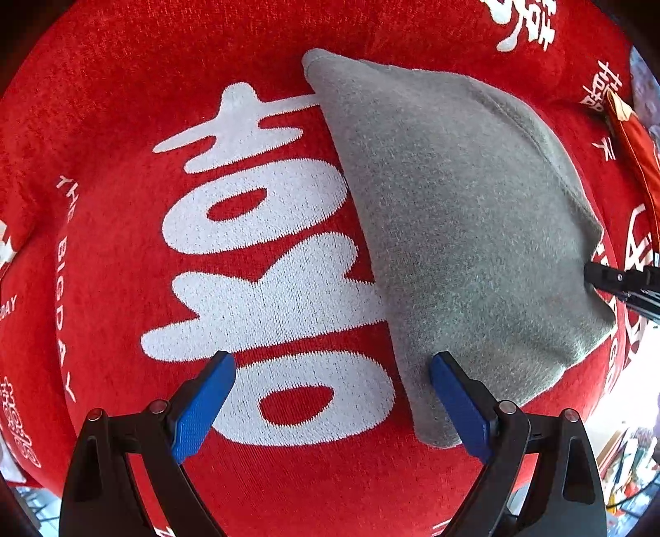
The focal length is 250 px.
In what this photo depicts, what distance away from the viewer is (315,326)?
0.150 metres

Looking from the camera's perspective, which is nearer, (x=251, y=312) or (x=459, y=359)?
(x=459, y=359)

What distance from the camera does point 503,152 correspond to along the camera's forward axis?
13.6 cm

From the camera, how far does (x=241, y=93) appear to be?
0.616 ft

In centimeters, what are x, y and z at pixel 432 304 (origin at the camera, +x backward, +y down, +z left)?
(-12.1, 1.1, -5.0)

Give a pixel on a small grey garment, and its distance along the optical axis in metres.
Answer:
(453, 227), 0.124 metres

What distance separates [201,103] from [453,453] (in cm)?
36.9

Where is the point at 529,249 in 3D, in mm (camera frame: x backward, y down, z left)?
(-124, -20, -124)

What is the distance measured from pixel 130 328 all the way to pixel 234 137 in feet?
0.589

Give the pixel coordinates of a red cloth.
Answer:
[123,123]

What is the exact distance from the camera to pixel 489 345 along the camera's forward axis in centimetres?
12.1

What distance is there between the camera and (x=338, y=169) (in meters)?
0.173

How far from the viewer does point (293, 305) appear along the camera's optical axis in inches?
6.03

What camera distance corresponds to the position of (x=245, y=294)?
6.10 inches

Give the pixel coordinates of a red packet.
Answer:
[635, 140]

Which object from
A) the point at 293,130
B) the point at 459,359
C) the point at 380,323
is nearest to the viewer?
the point at 459,359

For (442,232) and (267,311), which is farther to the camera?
(267,311)

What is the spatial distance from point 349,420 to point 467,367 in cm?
7.6

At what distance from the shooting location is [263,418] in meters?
0.139

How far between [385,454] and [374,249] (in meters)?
0.131
